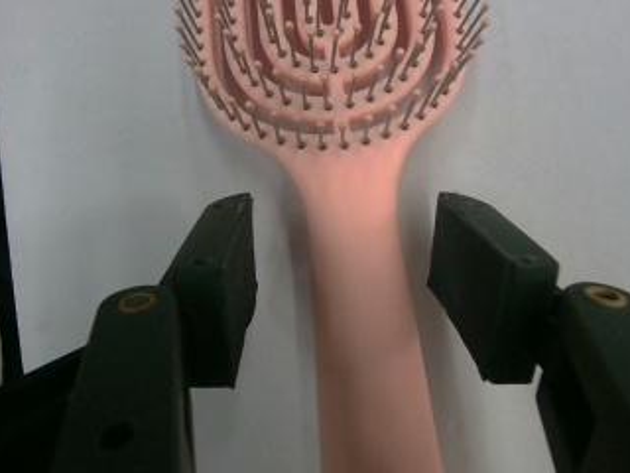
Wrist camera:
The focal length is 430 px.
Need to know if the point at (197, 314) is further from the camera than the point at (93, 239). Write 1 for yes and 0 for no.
0
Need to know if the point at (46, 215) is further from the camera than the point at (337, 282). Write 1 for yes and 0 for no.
1
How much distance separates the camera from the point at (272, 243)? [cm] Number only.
11.6
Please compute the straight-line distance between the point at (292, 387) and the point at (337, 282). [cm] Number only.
3.9
